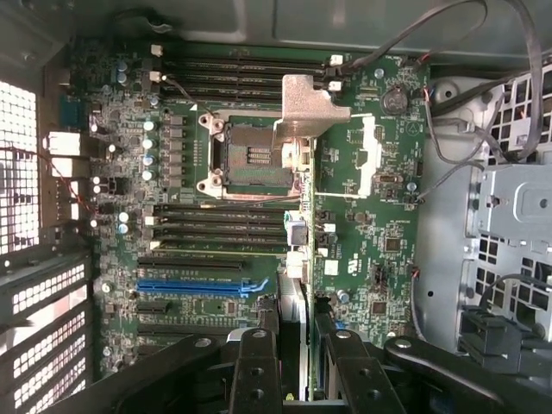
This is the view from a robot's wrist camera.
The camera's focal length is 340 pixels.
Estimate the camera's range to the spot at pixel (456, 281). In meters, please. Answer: approx. 0.323 m
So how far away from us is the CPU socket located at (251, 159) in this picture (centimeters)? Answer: approx. 28.9 cm
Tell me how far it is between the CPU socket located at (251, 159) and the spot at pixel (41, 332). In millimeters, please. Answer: approx. 199 mm
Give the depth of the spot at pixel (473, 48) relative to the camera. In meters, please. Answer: approx. 0.274 m
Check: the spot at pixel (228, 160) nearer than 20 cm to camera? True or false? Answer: false
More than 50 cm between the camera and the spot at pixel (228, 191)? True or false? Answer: false
